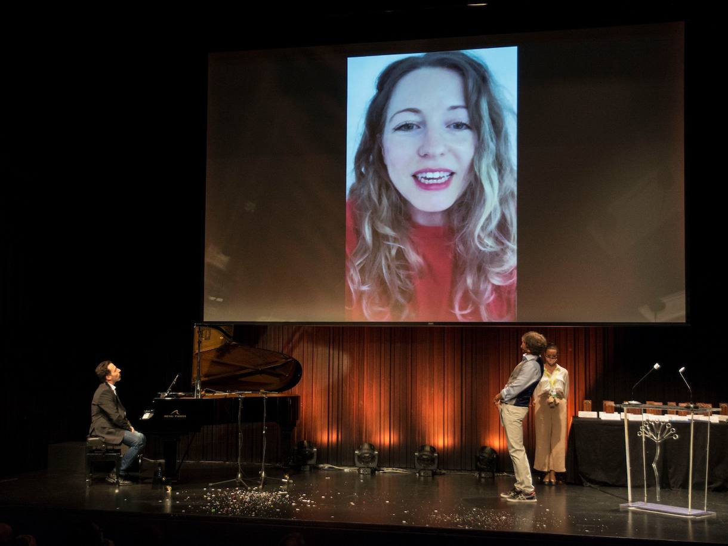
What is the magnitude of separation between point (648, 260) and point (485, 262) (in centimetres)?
156

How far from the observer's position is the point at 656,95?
744 cm

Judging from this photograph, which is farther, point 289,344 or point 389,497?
point 289,344

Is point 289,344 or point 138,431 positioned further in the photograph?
point 289,344

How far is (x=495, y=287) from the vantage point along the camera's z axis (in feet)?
25.3

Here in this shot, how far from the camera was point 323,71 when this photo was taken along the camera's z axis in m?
8.29

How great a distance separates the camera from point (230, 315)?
837 cm

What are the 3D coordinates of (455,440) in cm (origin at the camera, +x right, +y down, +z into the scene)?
(97, 177, 814)

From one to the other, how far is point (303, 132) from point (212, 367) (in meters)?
2.74

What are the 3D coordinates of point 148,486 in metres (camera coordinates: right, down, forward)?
(-1.96, 1.94, 7.00)

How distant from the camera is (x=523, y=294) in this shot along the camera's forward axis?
764 centimetres

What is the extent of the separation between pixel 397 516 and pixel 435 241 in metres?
3.12

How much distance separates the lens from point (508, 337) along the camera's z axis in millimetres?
8102

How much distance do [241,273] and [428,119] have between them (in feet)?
8.45

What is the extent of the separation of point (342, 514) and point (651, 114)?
4.79 meters

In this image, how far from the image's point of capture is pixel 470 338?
821cm

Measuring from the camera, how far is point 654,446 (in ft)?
22.4

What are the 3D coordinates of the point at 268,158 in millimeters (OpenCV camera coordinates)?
(-1039, -1243, 8362)

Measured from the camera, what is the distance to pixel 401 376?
834 cm

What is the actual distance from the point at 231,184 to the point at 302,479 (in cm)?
325
